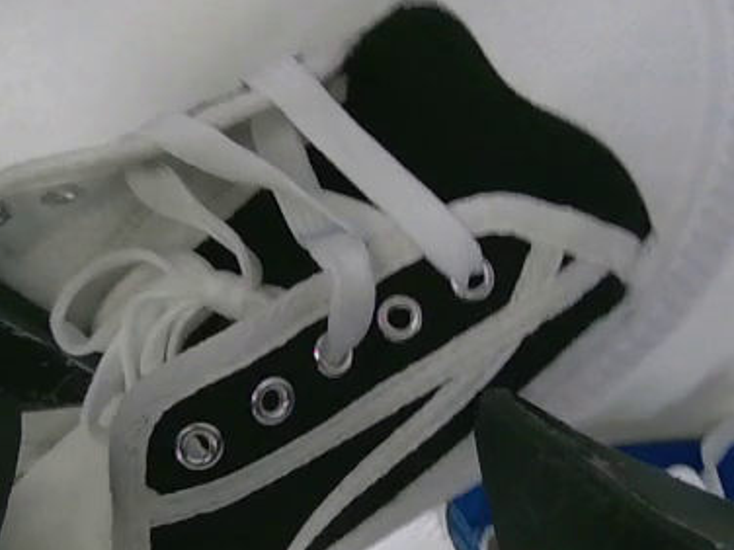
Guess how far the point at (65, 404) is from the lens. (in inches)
Approx. 6.6 inches.
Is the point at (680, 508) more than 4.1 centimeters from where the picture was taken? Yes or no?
Yes.
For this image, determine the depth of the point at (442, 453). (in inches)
Approx. 5.8 inches.
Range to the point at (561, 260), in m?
Approx. 0.140 meters.
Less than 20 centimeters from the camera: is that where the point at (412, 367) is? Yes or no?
Yes.
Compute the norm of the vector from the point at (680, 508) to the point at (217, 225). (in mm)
Approx. 88 millimeters.
